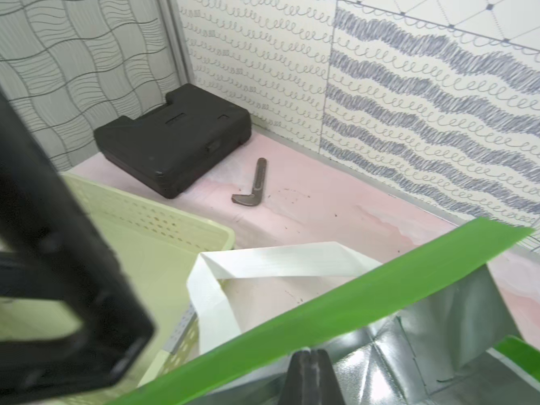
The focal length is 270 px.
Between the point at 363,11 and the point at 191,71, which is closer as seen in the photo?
the point at 363,11

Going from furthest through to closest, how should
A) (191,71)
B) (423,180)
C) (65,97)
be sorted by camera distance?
(191,71) > (65,97) > (423,180)

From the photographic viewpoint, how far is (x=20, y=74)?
512mm

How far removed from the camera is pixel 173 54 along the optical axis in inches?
27.65

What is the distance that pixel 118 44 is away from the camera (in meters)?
0.609

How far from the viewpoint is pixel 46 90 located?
21.55 inches

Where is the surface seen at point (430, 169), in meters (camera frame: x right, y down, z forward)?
(0.296, -0.056, 0.466)

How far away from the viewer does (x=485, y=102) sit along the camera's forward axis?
0.358 m

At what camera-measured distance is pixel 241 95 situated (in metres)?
0.666

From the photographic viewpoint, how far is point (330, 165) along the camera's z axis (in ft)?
1.914

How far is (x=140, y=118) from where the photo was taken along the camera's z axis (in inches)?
22.97

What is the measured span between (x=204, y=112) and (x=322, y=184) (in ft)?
0.895

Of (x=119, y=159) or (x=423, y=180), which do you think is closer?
(x=423, y=180)

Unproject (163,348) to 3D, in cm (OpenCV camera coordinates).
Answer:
(-10.0, 13.3, 27.7)

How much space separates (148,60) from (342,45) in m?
0.451

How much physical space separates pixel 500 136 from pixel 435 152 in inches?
3.69

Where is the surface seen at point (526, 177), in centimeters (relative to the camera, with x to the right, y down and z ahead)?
(39.9, -3.6, 37.3)

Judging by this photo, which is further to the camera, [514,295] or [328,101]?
[328,101]

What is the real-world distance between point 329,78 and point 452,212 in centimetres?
33.4

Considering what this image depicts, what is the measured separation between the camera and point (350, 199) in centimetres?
50.2

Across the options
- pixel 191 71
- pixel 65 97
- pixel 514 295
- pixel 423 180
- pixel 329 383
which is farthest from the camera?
pixel 191 71

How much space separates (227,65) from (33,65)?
0.330 meters

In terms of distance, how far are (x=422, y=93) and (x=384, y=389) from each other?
397mm
